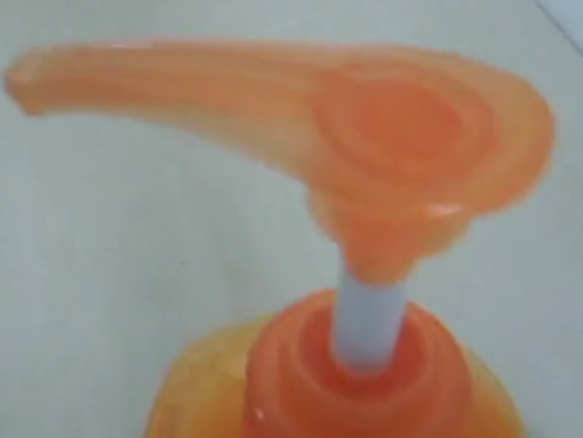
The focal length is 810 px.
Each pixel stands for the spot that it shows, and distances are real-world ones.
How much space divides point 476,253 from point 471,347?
67mm

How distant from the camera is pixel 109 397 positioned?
0.387 meters

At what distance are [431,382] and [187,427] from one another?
52mm

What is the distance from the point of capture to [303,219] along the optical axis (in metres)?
0.476

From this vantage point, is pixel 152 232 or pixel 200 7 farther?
pixel 200 7

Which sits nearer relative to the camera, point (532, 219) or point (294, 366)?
point (294, 366)

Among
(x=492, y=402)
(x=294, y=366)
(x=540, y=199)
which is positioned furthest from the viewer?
(x=540, y=199)

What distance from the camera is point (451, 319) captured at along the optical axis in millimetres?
430

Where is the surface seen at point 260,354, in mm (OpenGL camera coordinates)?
(-5, -21, -123)

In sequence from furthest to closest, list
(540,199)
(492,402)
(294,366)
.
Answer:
(540,199) → (492,402) → (294,366)

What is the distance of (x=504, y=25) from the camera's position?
2.069 ft

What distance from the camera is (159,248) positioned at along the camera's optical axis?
0.453 meters

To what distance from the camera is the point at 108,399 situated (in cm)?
38.6

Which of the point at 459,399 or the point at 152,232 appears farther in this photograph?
the point at 152,232

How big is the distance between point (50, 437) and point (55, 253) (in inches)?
4.41

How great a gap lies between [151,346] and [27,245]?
9.8cm

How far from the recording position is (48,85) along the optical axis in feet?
1.774

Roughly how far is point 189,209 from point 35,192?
0.293 feet

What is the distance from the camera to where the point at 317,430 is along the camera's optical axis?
0.373ft

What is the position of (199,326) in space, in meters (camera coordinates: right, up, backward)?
(-0.048, -0.055, -0.418)

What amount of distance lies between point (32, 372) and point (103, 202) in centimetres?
11.8

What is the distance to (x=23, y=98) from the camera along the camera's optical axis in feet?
1.750

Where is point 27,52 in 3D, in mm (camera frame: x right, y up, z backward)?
(-182, 115, -572)
